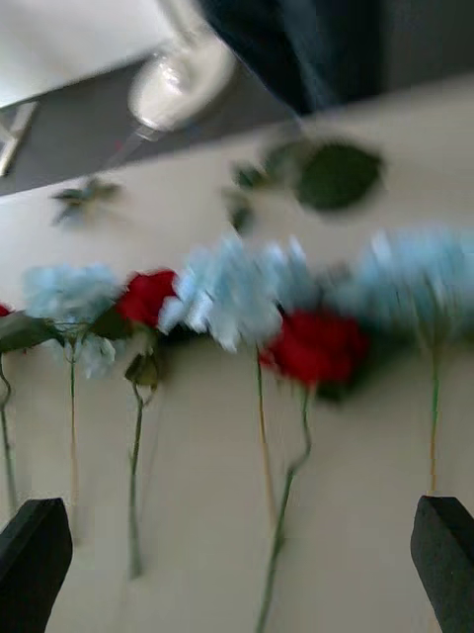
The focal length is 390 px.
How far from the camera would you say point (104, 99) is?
7.251 ft

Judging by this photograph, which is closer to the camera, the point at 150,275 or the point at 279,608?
the point at 279,608

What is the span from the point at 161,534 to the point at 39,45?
2.718 m

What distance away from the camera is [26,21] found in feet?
6.707

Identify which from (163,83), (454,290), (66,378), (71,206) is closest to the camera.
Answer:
(454,290)

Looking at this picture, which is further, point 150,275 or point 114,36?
point 114,36

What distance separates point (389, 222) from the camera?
15.41 inches

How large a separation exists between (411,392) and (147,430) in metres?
0.273

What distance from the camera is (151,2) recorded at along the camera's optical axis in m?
1.857

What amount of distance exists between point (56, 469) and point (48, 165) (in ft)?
7.303

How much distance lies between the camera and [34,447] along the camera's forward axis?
497mm

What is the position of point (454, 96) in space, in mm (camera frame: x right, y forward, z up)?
(238, 409, 236)

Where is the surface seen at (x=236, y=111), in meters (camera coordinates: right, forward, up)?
(0.019, 1.693, 0.906)

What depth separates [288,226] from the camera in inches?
17.44

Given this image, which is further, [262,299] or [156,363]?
[156,363]

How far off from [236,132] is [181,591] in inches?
65.56

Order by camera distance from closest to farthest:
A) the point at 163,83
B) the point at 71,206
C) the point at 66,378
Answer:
the point at 66,378, the point at 71,206, the point at 163,83

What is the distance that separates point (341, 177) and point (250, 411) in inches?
10.49

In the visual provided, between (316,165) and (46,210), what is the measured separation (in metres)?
0.494

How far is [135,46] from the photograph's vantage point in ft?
6.914

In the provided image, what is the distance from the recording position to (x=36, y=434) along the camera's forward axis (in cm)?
50.4

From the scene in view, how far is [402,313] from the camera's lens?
32.1 centimetres

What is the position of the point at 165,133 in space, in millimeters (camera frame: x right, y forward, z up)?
(-320, 1854, 887)
